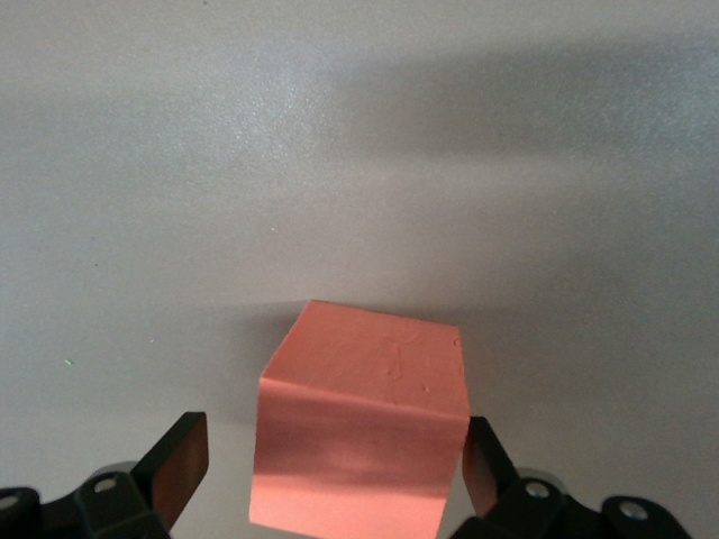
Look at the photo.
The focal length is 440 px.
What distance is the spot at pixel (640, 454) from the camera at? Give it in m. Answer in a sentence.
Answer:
The camera sees the spot at pixel (640, 454) at a depth of 0.188 metres.
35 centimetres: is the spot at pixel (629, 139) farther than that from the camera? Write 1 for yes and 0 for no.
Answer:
0
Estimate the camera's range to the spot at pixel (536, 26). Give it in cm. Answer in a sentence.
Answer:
The range from the camera to the spot at pixel (536, 26) is 14.0 centimetres.
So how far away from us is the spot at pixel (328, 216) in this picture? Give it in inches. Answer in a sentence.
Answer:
Looking through the camera, the spot at pixel (328, 216) is about 6.7 inches away.
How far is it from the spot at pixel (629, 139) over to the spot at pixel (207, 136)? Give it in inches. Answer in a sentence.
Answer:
The vector from the spot at pixel (629, 139) to the spot at pixel (207, 136) has a length of 6.0 inches.
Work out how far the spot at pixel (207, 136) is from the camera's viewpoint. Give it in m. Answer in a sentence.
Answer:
Seen from the camera, the spot at pixel (207, 136) lies at a depth of 0.165 metres.
